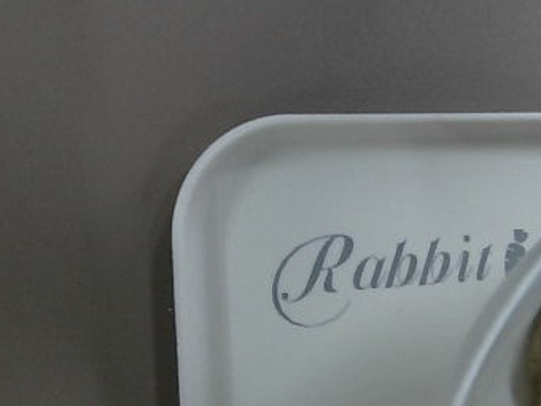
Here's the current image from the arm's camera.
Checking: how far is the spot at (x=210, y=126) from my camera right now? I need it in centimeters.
22.8 cm.
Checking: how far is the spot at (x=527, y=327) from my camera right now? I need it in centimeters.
17.7 cm.
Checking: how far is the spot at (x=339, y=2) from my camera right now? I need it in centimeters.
24.0 cm.
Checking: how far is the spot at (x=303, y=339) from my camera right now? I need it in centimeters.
22.6 cm.
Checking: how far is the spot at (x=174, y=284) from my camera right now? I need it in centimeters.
22.1 cm.
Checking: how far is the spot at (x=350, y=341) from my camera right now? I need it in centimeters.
22.9 cm.
